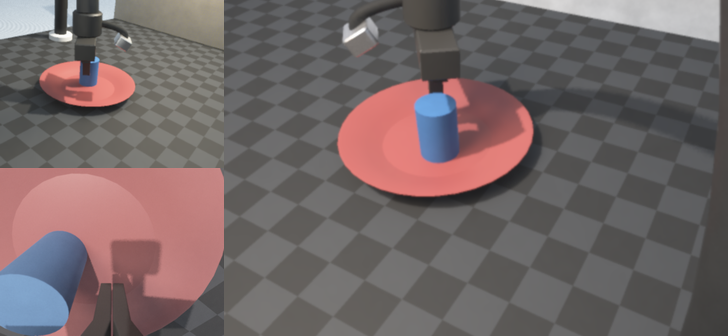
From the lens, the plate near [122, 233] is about 13.2 cm away.
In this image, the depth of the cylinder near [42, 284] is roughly 7.3 cm.
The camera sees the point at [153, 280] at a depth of 15.2 cm.
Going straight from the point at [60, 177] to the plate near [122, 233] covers 6.8 cm.
